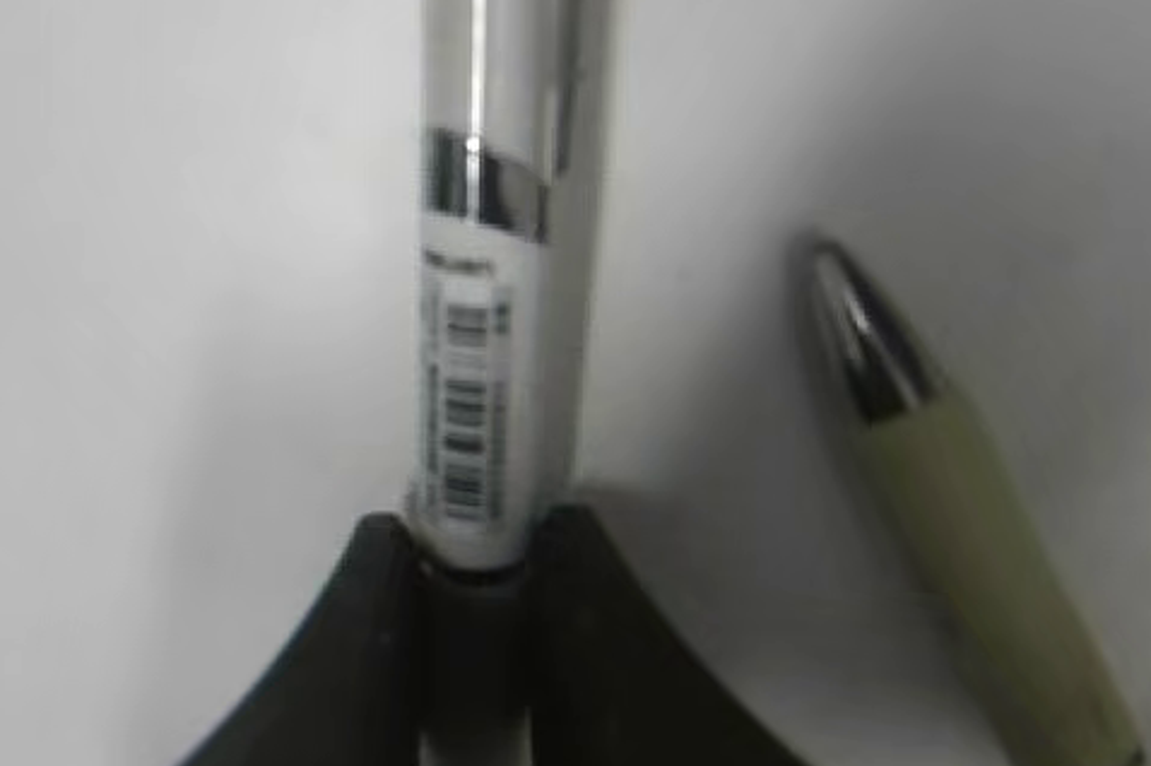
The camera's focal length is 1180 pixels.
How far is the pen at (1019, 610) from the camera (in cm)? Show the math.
Physical span: about 1.1 cm
Edges: (958, 642), (1061, 590)
Span in the image = sqrt((1061 - 958)^2 + (642 - 590)^2) = 115 px
Distance = focal length * physical span / span in the image = 1180 * 1.1 / 115 = 11.3 cm
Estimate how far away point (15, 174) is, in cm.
12.2
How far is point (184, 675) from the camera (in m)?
0.142
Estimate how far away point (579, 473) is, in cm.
12.4
